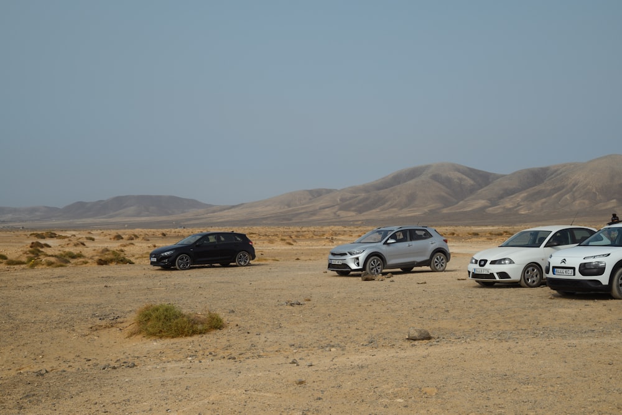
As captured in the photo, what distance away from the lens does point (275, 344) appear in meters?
10.4

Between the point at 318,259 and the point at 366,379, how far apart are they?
26.6 metres

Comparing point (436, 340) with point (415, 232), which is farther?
point (415, 232)

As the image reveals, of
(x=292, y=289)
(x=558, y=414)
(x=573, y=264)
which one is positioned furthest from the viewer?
(x=292, y=289)

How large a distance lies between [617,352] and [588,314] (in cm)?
368

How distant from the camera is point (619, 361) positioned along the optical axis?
26.8 feet

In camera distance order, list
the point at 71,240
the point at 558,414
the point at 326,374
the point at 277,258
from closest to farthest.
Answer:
the point at 558,414 → the point at 326,374 → the point at 277,258 → the point at 71,240

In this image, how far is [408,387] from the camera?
23.9 feet

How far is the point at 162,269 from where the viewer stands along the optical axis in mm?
26766

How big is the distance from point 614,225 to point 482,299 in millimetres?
3389

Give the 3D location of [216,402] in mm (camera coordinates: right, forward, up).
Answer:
(-1025, 7012, -2113)

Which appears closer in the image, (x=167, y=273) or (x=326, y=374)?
(x=326, y=374)

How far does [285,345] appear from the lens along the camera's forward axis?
33.8 feet

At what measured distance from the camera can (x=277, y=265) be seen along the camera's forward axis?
1120 inches

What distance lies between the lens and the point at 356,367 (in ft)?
27.7

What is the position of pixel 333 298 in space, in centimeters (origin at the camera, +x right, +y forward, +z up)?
(53, 1549, -217)

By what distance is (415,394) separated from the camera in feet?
23.1

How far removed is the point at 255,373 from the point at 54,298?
10.4m

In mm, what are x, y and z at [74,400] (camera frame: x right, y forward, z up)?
(-2736, 7523, -2239)

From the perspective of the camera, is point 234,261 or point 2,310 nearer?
point 2,310

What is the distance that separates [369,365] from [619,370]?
9.86 ft

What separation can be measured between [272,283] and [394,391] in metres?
12.6

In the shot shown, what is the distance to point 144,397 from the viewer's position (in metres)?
7.42
